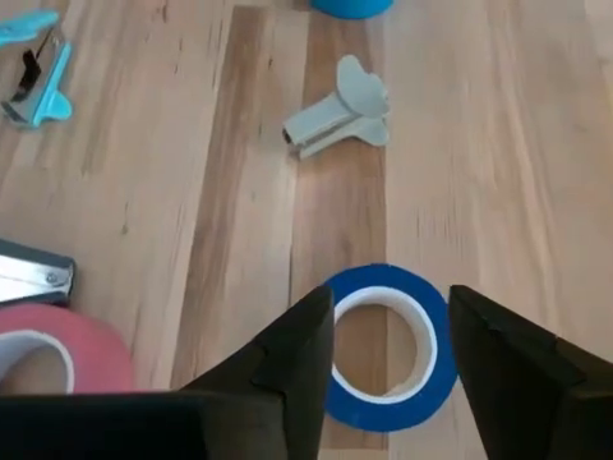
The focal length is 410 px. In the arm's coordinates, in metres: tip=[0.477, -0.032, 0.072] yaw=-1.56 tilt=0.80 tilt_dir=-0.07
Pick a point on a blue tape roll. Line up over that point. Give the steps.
Blue tape roll: at (381, 344)
Going straight down, the gripper lands at: (369, 347)
Gap right in the picture ≈ 0.005 m
Gap up in the picture ≈ 0.002 m
Picture right, in the arm's axes = (cos(yaw), sin(yaw)) = (cos(-1.56), sin(-1.56)) = (0.011, -1.000)
Picture up, in the arm's axes = (-sin(yaw), cos(yaw)) = (1.000, 0.011)
Move = gap right * picture right + gap up * picture up = 0.005 * (0.011, -1.000) + 0.002 * (1.000, 0.011) = (0.002, -0.005) m
Target = tip + move = (0.477, -0.032) + (0.002, -0.005) = (0.479, -0.037) m
Length of the move = sqrt(0.002^2 + (-0.005)^2) = 0.005 m
Already lined up (within 0.02 m)? 0.005 < 0.02, so yes
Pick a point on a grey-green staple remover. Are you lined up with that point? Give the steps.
Grey-green staple remover: at (340, 114)
Going straight down, the gripper lands at: (369, 347)
Gap right in the picture ≈ -0.016 m
Gap up in the picture ≈ 0.102 m
Picture right, in the arm's axes = (cos(yaw), sin(yaw)) = (cos(-1.56), sin(-1.56)) = (0.011, -1.000)
Picture up, in the arm's axes = (-sin(yaw), cos(yaw)) = (1.000, 0.011)
Move = gap right * picture right + gap up * picture up = -0.016 * (0.011, -1.000) + 0.102 * (1.000, 0.011) = (0.102, 0.017) m
Target = tip + move = (0.477, -0.032) + (0.102, 0.017) = (0.579, -0.015) m
Length of the move = sqrt(0.102^2 + 0.017^2) = 0.103 m
Lined up (within 0.02 m)? 0.103 >= 0.02, so no
